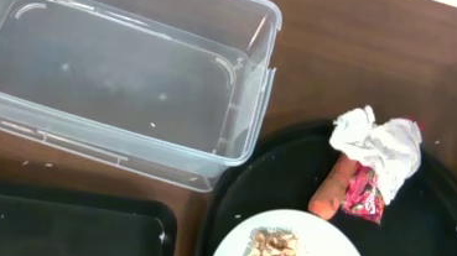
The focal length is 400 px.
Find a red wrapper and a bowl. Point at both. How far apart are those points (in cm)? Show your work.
Red wrapper: pixel (364, 204), depth ≈ 47.1 cm
Bowl: pixel (323, 241), depth ≈ 45.0 cm
Difference across the image ≈ 6.8 cm
Depth difference = 47.1 - 45.0 = 2.1 cm
Total distance = √(difference across the image² + depth difference²) = √(6.8² + 2.1²) = 7.1 cm
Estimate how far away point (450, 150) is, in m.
0.528
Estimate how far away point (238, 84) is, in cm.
50.0
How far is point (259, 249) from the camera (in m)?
0.440
